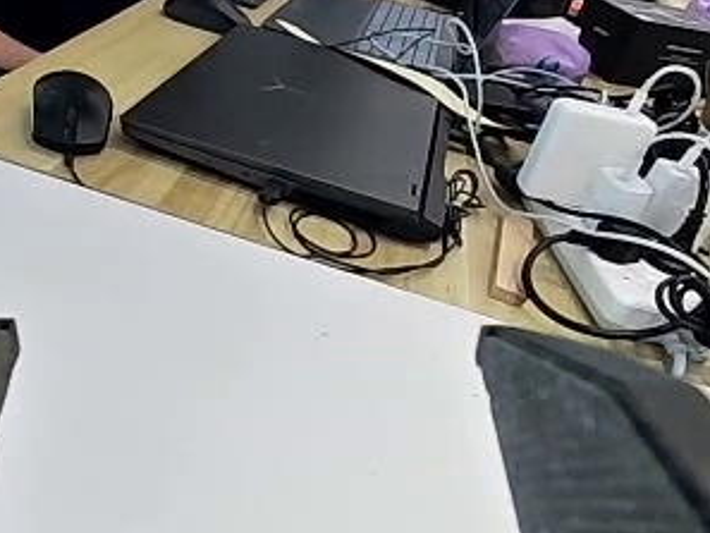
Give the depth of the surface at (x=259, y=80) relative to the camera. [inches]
approximately 26.8 in

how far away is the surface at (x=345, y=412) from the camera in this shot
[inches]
approximately 14.4 in

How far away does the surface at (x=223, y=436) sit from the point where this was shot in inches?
approximately 12.8 in

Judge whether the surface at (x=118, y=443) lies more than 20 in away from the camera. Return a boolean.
false

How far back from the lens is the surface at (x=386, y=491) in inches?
approximately 13.0 in

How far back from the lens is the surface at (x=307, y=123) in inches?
approximately 24.6 in

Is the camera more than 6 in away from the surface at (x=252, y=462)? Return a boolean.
true

